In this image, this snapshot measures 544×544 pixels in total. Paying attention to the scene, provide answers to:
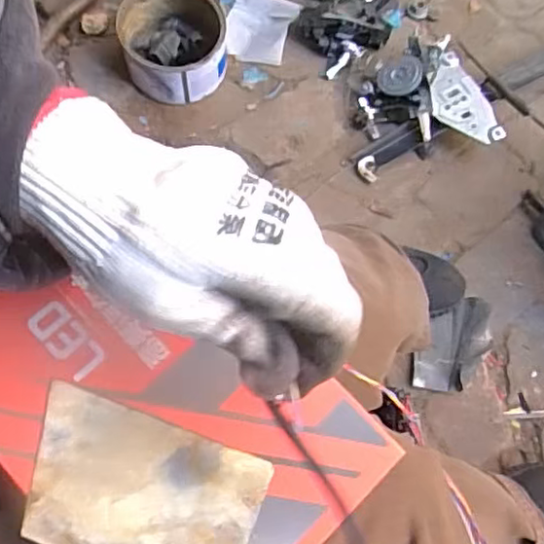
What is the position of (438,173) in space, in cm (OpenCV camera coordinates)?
(25.3, -14.9, 96.6)

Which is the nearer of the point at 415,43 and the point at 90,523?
the point at 90,523

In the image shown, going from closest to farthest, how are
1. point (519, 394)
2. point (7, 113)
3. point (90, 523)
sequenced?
point (7, 113) → point (90, 523) → point (519, 394)

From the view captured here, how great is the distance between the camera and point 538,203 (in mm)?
950

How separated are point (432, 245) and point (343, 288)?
28.05 inches

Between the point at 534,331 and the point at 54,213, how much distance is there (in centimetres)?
80.3

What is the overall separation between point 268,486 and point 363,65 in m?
0.823

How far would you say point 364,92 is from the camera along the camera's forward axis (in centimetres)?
99.6

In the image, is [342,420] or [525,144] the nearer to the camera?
[342,420]

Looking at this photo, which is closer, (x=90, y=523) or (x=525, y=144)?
(x=90, y=523)

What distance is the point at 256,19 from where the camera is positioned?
3.406ft

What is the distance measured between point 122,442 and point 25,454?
4.7cm

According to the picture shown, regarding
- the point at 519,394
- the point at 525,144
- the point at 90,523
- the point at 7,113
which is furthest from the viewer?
the point at 525,144

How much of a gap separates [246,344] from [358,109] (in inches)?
31.74

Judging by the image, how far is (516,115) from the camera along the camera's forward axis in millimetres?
990

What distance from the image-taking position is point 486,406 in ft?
2.801

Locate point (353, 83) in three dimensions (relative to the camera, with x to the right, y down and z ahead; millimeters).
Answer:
(129, -298, 1013)

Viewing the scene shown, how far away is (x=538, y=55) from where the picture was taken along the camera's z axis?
3.300 feet

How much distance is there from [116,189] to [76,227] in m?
0.020

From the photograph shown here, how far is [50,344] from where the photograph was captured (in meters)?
0.343

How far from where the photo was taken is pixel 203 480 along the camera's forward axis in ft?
1.068

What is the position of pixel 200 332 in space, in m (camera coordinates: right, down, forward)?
(-0.027, 0.023, 0.249)

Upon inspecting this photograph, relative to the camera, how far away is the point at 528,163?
97.1 centimetres
